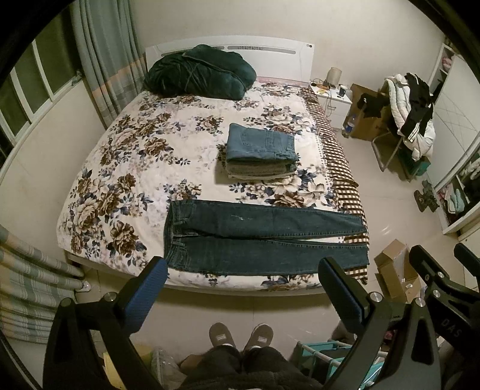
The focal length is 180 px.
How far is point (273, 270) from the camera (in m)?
0.679
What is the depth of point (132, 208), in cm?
77.7
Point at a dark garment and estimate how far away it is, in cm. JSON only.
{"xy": [209, 236], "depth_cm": 73.1}
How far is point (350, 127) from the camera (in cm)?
173.7
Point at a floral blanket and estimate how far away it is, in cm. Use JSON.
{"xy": [160, 153], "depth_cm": 94.9}
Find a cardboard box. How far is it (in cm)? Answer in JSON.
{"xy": [367, 129], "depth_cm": 168.7}
